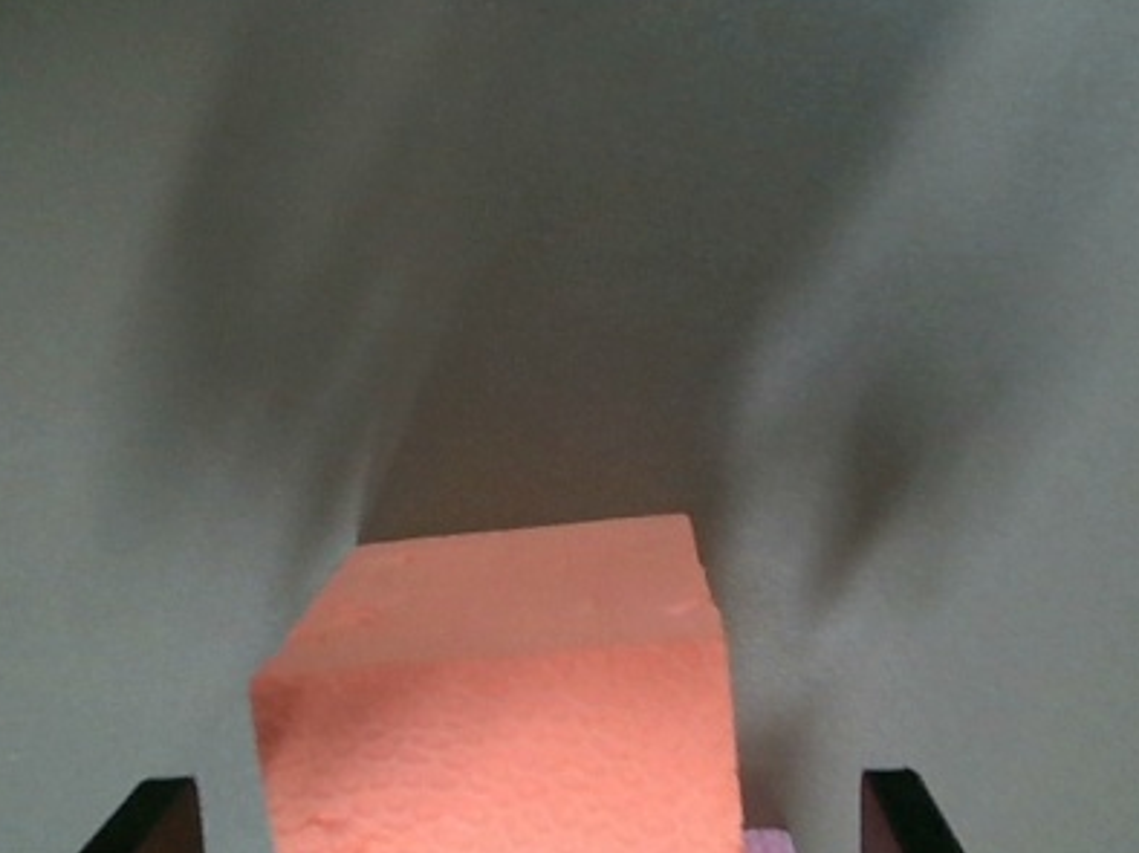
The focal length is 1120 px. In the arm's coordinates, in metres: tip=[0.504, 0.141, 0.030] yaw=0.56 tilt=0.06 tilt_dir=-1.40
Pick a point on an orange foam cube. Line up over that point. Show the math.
Orange foam cube: at (495, 727)
Spot straight below the gripper: (534, 790)
Gap right in the image ≈ -0.003 m
Gap up in the image ≈ 0.021 m
Image right, in the arm's axes = (cos(yaw), sin(yaw)) = (cos(0.56), sin(0.56)) = (0.847, 0.531)
Image up, in the arm's axes = (-sin(yaw), cos(yaw)) = (-0.531, 0.847)
Move = gap right × image right + gap up × image up = -0.003 × (0.847, 0.531) + 0.021 × (-0.531, 0.847) = (-0.014, 0.016) m
New position = tip + move = (0.504, 0.141) + (-0.014, 0.016) = (0.490, 0.157) m
Length of the move = √((-0.014)² + 0.016²) = 0.021 m
Lined up already (within 0.02 m)? 0.021 ≥ 0.02, so no
